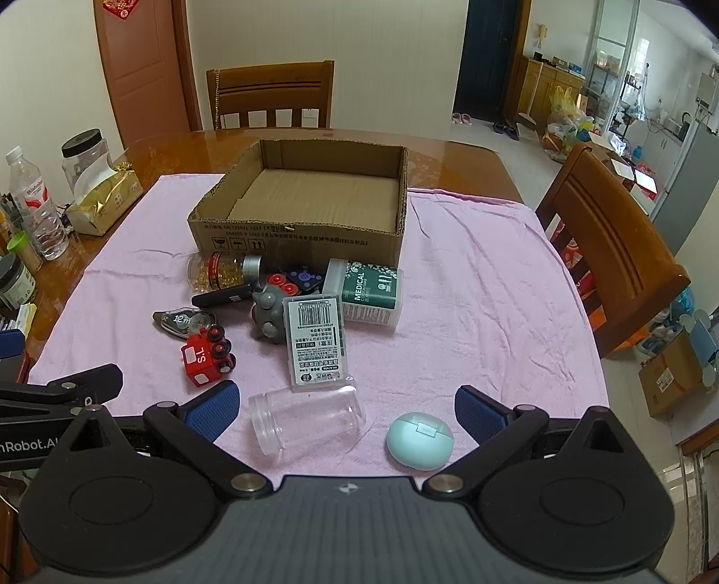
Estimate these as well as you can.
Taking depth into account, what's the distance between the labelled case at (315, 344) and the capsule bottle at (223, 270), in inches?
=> Approximately 5.6 inches.
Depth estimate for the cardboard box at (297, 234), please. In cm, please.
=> Somewhere near 35.1 centimeters.
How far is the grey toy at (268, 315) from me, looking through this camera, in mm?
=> 319 millimeters.
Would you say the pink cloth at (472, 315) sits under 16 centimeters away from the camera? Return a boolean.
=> False
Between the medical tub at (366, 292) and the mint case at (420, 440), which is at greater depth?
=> The medical tub is further away.
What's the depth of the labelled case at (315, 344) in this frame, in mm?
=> The labelled case at (315, 344) sits about 306 millimeters away.
